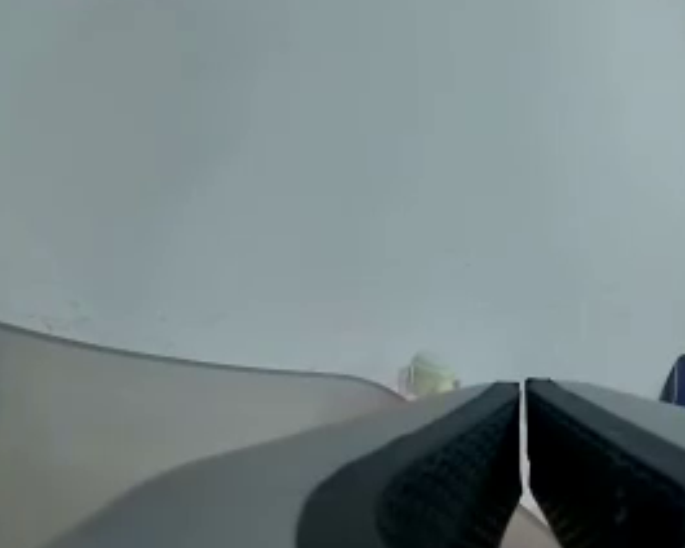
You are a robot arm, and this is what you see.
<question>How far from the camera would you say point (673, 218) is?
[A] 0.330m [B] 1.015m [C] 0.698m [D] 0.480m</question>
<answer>[B] 1.015m</answer>
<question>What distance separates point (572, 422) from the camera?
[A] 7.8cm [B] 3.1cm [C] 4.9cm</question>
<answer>[A] 7.8cm</answer>
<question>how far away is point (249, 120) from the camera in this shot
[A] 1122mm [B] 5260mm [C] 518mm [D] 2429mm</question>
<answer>[C] 518mm</answer>
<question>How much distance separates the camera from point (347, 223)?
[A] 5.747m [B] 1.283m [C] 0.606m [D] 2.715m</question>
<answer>[C] 0.606m</answer>
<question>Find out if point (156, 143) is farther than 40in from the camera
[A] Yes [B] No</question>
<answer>[B] No</answer>
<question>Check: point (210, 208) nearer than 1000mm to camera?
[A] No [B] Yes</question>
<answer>[B] Yes</answer>
